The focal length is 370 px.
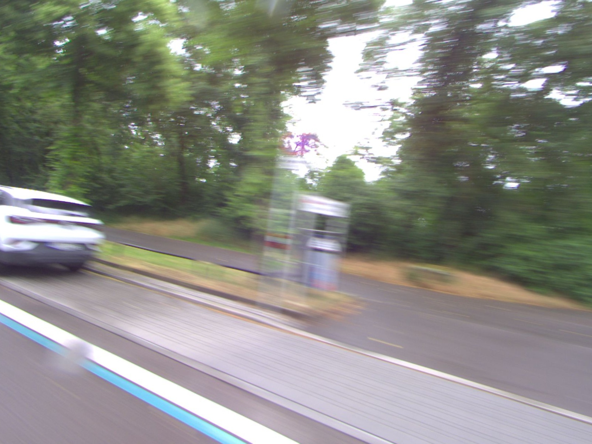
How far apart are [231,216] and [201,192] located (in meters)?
5.29

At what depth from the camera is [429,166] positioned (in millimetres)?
13663

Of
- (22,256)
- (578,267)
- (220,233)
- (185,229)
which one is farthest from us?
(185,229)

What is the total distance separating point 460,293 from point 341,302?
14.9ft

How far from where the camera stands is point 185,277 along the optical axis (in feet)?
25.3

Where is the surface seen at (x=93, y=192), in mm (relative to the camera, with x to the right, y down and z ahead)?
(-12135, -1713, 21763)

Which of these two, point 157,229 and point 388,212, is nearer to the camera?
point 388,212

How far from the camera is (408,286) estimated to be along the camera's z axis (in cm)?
1034

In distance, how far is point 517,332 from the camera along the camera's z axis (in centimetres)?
673

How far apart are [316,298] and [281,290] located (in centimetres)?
72

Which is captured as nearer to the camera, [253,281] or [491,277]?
[253,281]

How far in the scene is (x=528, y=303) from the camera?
9883mm

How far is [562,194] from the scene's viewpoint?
37.9 ft

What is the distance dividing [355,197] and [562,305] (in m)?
6.64

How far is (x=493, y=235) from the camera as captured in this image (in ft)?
37.6

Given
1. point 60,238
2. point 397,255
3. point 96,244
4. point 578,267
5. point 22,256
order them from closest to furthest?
point 22,256, point 60,238, point 96,244, point 578,267, point 397,255

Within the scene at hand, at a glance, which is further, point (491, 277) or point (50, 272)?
point (491, 277)

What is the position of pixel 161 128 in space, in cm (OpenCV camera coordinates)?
(-665, -443, 1811)

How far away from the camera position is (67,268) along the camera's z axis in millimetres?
7917

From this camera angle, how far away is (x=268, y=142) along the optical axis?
314 inches

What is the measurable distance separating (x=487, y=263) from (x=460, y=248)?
5.90 feet

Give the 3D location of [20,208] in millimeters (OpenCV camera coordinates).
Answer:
(-4979, -234, 6539)

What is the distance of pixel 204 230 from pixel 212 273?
7.97 metres
